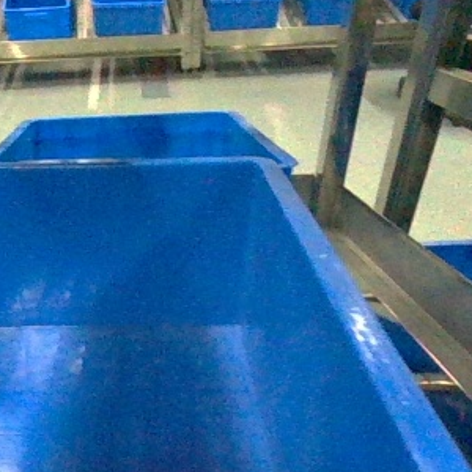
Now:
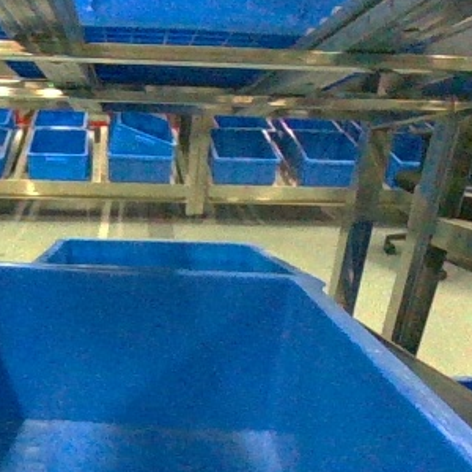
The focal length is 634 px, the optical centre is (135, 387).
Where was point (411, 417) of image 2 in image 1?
[338, 338]
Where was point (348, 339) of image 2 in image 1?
[297, 239]
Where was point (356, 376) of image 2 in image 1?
[300, 283]
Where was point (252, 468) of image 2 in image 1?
[220, 365]
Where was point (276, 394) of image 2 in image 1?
[245, 286]
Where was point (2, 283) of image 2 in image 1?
out of view
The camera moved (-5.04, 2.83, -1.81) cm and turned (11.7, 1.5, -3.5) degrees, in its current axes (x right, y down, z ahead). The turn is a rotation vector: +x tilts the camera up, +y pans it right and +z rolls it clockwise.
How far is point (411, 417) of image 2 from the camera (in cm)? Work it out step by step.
Match in image 1: (338, 338)
Lens distortion: small
With the camera's turn undone = (338, 338) rotated by (-11.7, -1.5, 3.5) degrees = (320, 480)
Parallax in x = 320 - 411 = -91 px
Pixels from centre = 320 - 135 = 185 px
Depth = (focal length * move right - pixels from centre * move ahead) / parallax = (634 * (-5.04) - 185 * (-1.81)) / (-91) = (-3195.36 - (-334.85)) / (-91) = -2860.51 / (-91) = 31.4 cm
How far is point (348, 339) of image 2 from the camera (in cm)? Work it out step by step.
Match in image 1: (297, 239)
Lens distortion: small
With the camera's turn undone = (297, 239) rotated by (-11.7, -1.5, 3.5) degrees = (280, 381)
Parallax in x = 280 - 348 = -68 px
Pixels from centre = 280 - 135 = 145 px
Depth = (focal length * move right - pixels from centre * move ahead) / parallax = (634 * (-5.04) - 145 * (-1.81)) / (-68) = (-3195.36 - (-262.45)) / (-68) = -2932.91 / (-68) = 43.1 cm
